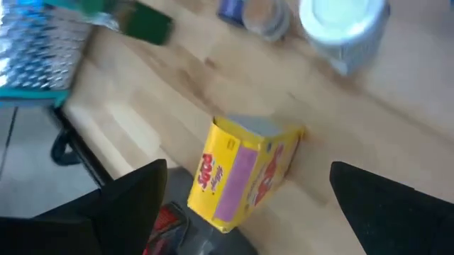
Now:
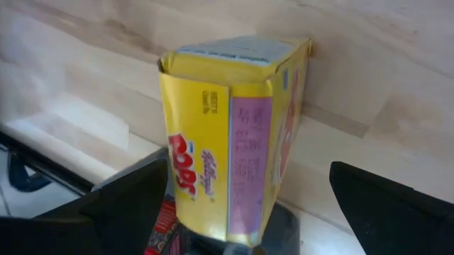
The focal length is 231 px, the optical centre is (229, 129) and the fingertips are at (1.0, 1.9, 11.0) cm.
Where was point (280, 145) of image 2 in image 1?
[259, 181]
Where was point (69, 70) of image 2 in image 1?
[137, 89]
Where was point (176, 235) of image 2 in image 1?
[162, 239]
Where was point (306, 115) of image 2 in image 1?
[287, 179]
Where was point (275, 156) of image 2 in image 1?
[252, 185]
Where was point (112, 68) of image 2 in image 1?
[168, 99]
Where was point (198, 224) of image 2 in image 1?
[200, 207]
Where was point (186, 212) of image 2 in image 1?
[196, 198]
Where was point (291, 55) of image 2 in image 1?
[276, 136]
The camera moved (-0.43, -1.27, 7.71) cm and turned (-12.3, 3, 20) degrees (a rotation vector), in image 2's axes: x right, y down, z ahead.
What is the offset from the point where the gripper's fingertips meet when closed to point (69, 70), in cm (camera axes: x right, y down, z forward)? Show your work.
Same point in image 1: (137, 89)
Lens distortion: small, but the shift is too small to rely on once the turn is undone
Estimated depth ≈ 26.7 cm
Right of the camera ≈ -18.8 cm
Down from the camera ≈ -7.0 cm
Offset = (right, down, depth) - fingertips = (-18.8, -7.0, 26.7) - (1.0, 1.9, 11.0) = (-19.8, -8.9, 15.7) cm
Would the fingertips close on that exact spot? no
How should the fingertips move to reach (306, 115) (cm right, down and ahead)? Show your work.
Same point in image 1: (287, 179)
Lens distortion: small
Without the rotation = (287, 179) rotated by (12.3, -3, -20) degrees = (279, 109)
Parallax in x = 279 - 306 = -27 px
Pixels from centre = 279 - 229 = 50 px
Depth = (focal length × move right - pixels from centre × move ahead) / parallax = (231 × (-0.43) - 50 × 7.71) / (-27) = (-99.33 - 385.5) / (-27) = -484.83 / (-27) = 18.0 cm
Right of the camera = (x - centre x) × depth / focal length = (306 - 229) × 18.0 / 231 = 6.0 cm
Down from the camera = (y - centre y) × depth / focal length = (115 - 129) × 18.0 / 231 = -1.1 cm
Offset = (right, down, depth) - fingertips = (6.0, -1.1, 18.0) - (1.0, 1.9, 11.0) = (5.0, -3.0, 7.0) cm
Would the fingertips close on that exact spot? no
